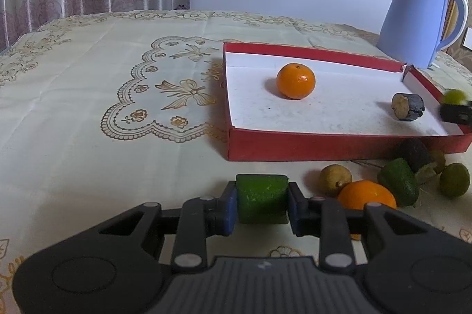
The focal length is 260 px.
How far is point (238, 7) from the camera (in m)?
1.18
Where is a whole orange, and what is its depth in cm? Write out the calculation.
Location: (295, 78)
Edge pixels: (278, 72), (313, 89)
Span in the image = √((313 - 278)² + (89 - 72)²) = 39 px
Physical span ≈ 4.5 cm
Distance = focal length · physical span / span in the image = 260 · 4.5 / 39 = 30.0 cm
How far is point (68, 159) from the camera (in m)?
0.17
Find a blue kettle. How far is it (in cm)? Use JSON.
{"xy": [411, 30], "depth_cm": 49.0}
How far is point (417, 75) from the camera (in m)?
0.37
